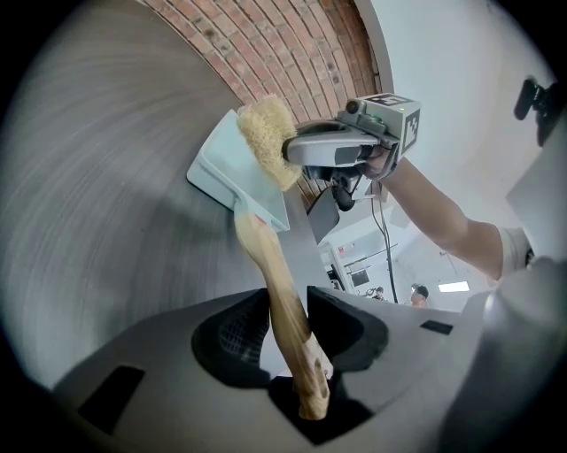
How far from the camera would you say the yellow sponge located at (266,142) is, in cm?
roughly 10.1 cm
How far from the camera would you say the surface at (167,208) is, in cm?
roughly 8.0 cm
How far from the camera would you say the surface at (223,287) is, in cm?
roughly 9.9 cm
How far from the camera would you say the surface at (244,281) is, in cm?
roughly 12.4 cm
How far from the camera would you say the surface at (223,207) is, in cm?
roughly 14.2 cm
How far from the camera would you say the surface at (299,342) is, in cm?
roughly 6.7 cm
